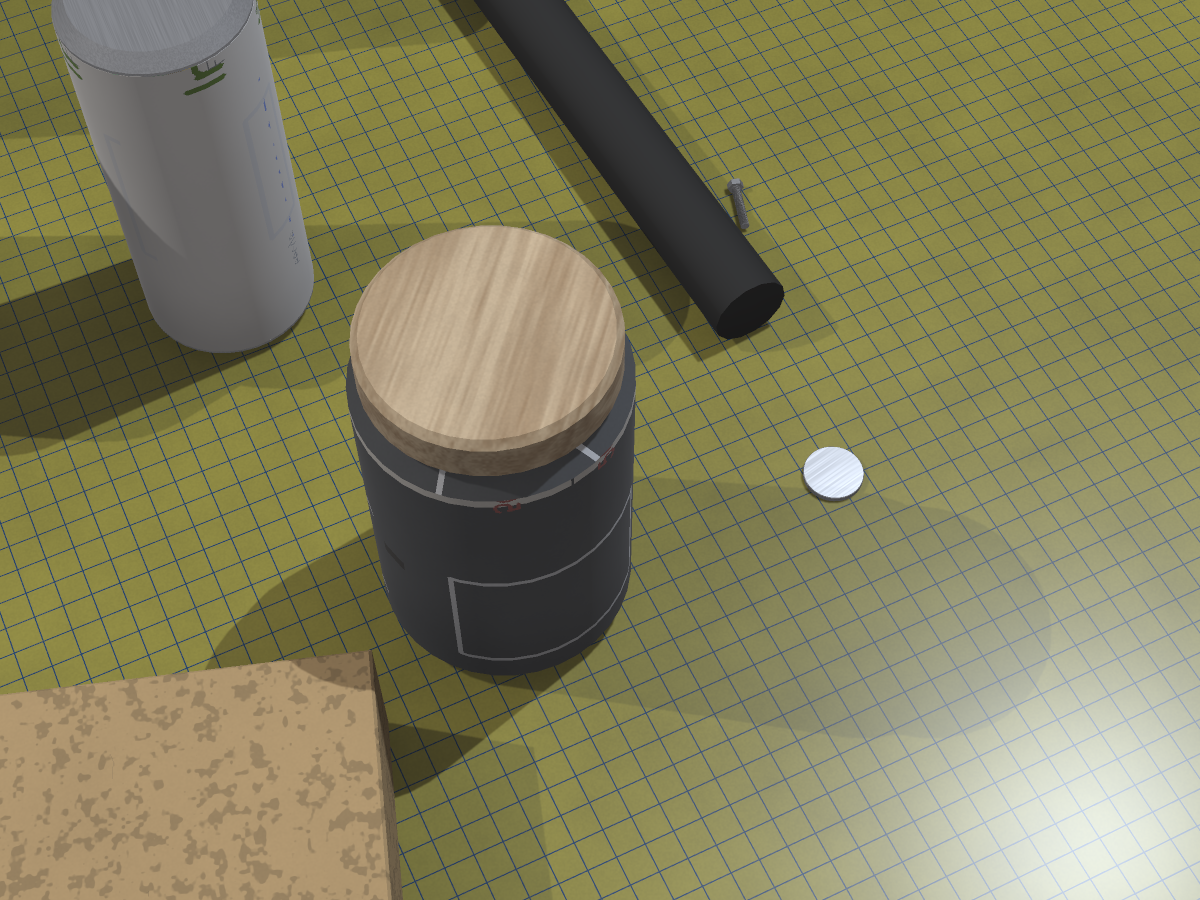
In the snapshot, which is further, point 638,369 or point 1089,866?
point 638,369

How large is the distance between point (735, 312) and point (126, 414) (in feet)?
0.624

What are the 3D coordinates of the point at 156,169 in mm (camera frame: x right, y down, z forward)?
(-121, -76, 528)

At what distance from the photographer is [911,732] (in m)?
0.540

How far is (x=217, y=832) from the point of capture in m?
0.475

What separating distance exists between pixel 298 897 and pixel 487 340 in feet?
0.465

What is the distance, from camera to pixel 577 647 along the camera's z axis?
54.2cm

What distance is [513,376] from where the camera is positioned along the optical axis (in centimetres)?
45.5

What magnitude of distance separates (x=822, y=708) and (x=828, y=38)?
0.255 metres

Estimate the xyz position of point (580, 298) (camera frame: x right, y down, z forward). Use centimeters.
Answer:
(-0.5, -3.7, 46.6)

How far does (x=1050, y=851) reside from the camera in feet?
1.712

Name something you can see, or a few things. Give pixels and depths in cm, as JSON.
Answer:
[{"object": "coin", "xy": [833, 473], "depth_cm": 58.2}, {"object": "bolt", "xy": [739, 201], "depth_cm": 63.5}]

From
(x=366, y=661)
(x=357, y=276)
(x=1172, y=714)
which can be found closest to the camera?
(x=366, y=661)

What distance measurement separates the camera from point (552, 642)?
0.531 metres

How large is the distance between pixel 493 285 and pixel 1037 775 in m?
0.206

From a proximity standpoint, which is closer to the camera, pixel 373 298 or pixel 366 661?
pixel 373 298

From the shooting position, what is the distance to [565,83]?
2.089 feet

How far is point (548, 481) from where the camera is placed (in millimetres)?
461
